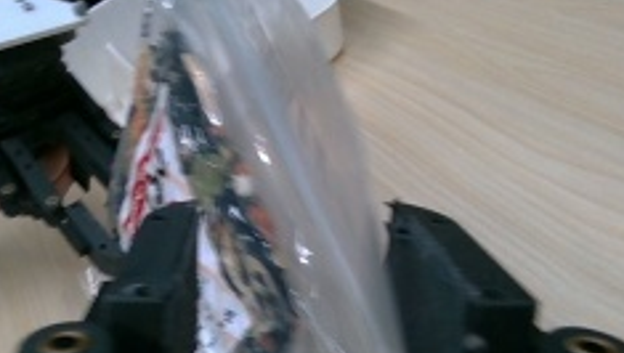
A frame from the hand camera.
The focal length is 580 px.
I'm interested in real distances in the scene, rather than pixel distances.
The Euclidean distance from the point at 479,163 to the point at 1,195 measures 10.4in.
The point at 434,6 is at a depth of 18.9in.
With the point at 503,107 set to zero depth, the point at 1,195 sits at -4.4in.
